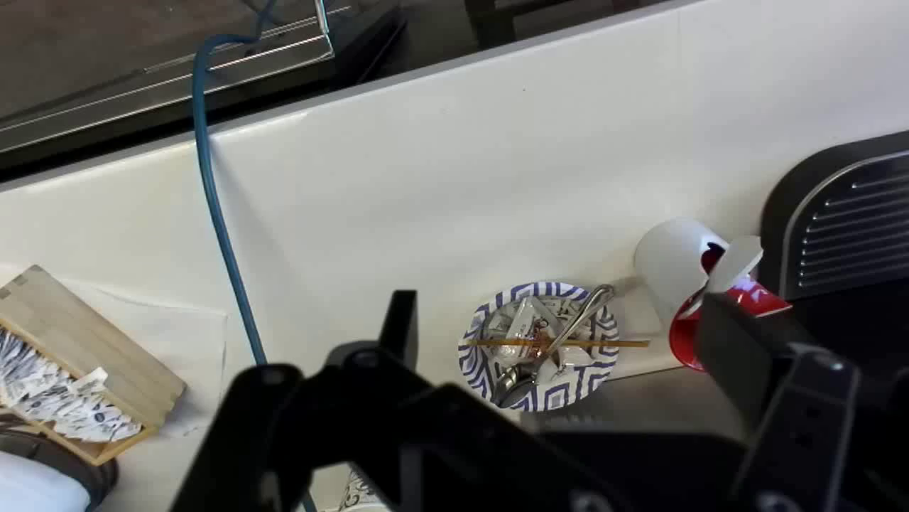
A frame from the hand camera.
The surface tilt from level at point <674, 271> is 82°.
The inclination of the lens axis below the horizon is 60°.
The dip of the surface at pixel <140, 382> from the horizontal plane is 89°.
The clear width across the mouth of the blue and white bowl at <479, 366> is 13.8 centimeters.
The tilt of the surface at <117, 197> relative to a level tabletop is 0°.
